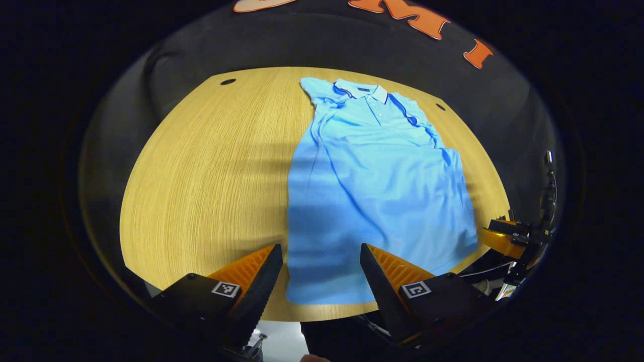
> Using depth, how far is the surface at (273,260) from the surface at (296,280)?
2.9 inches.
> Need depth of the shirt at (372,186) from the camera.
9.3 inches.
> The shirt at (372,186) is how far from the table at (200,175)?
11.1 inches.
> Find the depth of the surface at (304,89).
13.8 inches.
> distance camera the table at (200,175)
8.6 inches.
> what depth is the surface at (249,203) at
8.3 inches.
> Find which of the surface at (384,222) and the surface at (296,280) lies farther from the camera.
The surface at (384,222).
